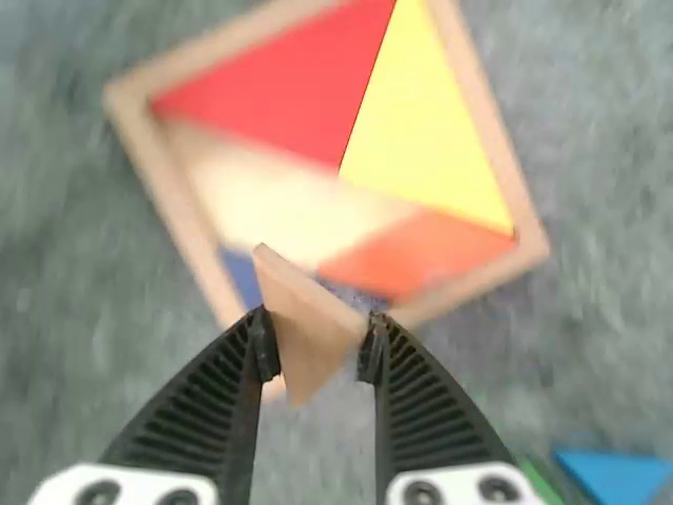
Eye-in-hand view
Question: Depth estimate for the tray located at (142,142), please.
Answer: 0.166 metres.

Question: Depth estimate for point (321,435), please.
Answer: 0.191 metres.

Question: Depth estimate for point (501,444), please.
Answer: 0.086 metres.

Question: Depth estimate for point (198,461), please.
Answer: 0.081 metres.

